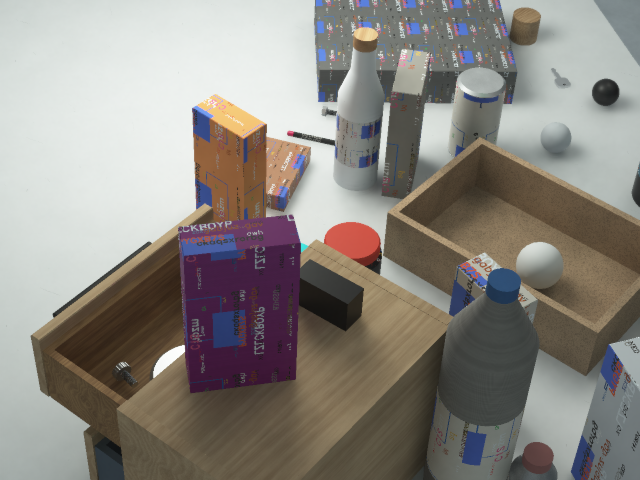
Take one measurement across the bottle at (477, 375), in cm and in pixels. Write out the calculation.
Actual size ≈ 8.5 cm
Endpoints: (440, 370), (529, 384)
Size in pixels = √((529 - 440)² + (384 - 370)²) = 90 px
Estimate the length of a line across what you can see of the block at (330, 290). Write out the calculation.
Actual size ≈ 4.5 cm
Endpoints: (318, 315), (339, 275)
Size in pixels = √((339 - 318)² + (315 - 275)²) = 45 px
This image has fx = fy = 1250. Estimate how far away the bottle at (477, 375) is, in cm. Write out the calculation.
Distance = focal length × actual size / size in pixels = 1250 × 8.5 / 90 = 118.1 cm
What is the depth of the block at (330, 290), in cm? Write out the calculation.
Distance = focal length × actual size / size in pixels = 1250 × 4.5 / 45 = 125.0 cm
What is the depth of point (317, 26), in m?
1.85
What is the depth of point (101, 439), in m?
1.26
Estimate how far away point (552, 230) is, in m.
1.63
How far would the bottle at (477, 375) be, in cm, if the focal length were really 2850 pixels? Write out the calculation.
Distance = focal length × actual size / size in pixels = 2850 × 8.5 / 90 = 269.2 cm
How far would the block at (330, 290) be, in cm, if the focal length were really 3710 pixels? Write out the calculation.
Distance = focal length × actual size / size in pixels = 3710 × 4.5 / 45 = 371.0 cm
